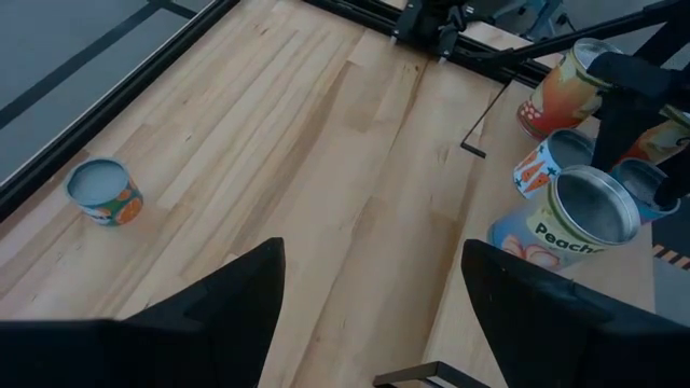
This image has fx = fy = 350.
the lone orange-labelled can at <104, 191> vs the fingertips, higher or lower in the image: higher
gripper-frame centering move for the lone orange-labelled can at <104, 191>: left: 29.1 centimetres, then down: 7.4 centimetres
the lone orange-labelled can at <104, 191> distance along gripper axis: 27.9 centimetres
